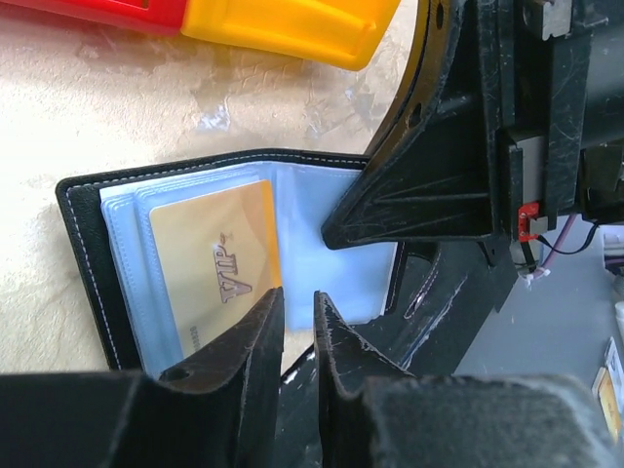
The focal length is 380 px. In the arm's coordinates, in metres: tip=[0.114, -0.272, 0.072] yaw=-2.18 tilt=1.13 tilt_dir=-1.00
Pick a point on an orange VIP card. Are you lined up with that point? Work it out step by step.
Orange VIP card: pixel (215, 239)
Spot straight below the gripper: (248, 299)
Error right in the picture ≈ -0.021 m
Error up in the picture ≈ 0.025 m
Picture right, in the arm's axes = (cos(yaw), sin(yaw)) = (cos(-2.18), sin(-2.18)) = (-0.572, -0.820)
Picture up, in the arm's axes = (-sin(yaw), cos(yaw)) = (0.820, -0.572)
Move = error right * picture right + error up * picture up = -0.021 * (-0.572, -0.820) + 0.025 * (0.820, -0.572) = (0.033, 0.003) m
Target = tip + move = (0.114, -0.272) + (0.033, 0.003) = (0.147, -0.269) m
Length of the move = sqrt(0.033^2 + 0.003^2) = 0.033 m
Lined up (within 0.02 m)? 0.033 >= 0.02, so no
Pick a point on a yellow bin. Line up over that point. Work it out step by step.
Yellow bin: pixel (338, 33)
Spot straight below the gripper: (248, 299)
Error right in the picture ≈ 0.042 m
Error up in the picture ≈ 0.146 m
Picture right, in the arm's axes = (cos(yaw), sin(yaw)) = (cos(-2.18), sin(-2.18)) = (-0.572, -0.820)
Picture up, in the arm's axes = (-sin(yaw), cos(yaw)) = (0.820, -0.572)
Move = error right * picture right + error up * picture up = 0.042 * (-0.572, -0.820) + 0.146 * (0.820, -0.572) = (0.096, -0.118) m
Target = tip + move = (0.114, -0.272) + (0.096, -0.118) = (0.210, -0.390) m
Length of the move = sqrt(0.096^2 + (-0.118)^2) = 0.152 m
Lined up already (within 0.02 m)? 0.152 >= 0.02, so no
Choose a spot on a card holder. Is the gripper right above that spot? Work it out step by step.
Card holder: pixel (295, 175)
Spot straight below the gripper: (248, 299)
Error right in the picture ≈ 0.010 m
Error up in the picture ≈ 0.056 m
Picture right, in the arm's axes = (cos(yaw), sin(yaw)) = (cos(-2.18), sin(-2.18)) = (-0.572, -0.820)
Picture up, in the arm's axes = (-sin(yaw), cos(yaw)) = (0.820, -0.572)
Move = error right * picture right + error up * picture up = 0.010 * (-0.572, -0.820) + 0.056 * (0.820, -0.572) = (0.040, -0.040) m
Target = tip + move = (0.114, -0.272) + (0.040, -0.040) = (0.154, -0.312) m
Length of the move = sqrt(0.040^2 + (-0.040)^2) = 0.057 m
Lined up (within 0.02 m)? 0.057 >= 0.02, so no
